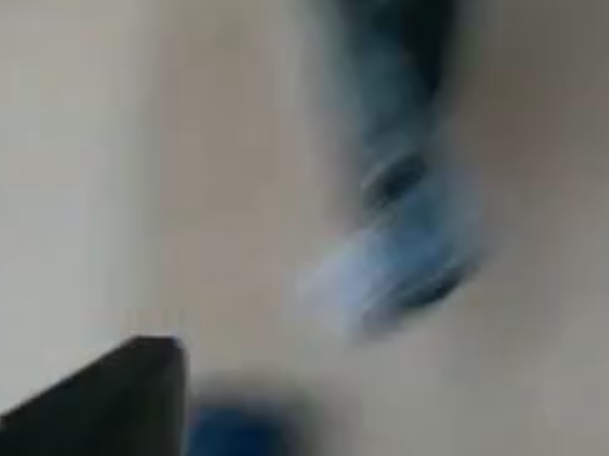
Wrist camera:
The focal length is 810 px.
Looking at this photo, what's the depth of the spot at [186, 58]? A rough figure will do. It's roughly 10 in from the lens.
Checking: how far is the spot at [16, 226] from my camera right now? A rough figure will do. It's 11 in away.
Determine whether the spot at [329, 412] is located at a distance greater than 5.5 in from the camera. yes
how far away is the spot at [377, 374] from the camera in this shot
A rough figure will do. 8 in, roughly.
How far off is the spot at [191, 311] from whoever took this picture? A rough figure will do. Looks like 9 in.
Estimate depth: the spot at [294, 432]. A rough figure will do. Roughly 8 in from the viewpoint.
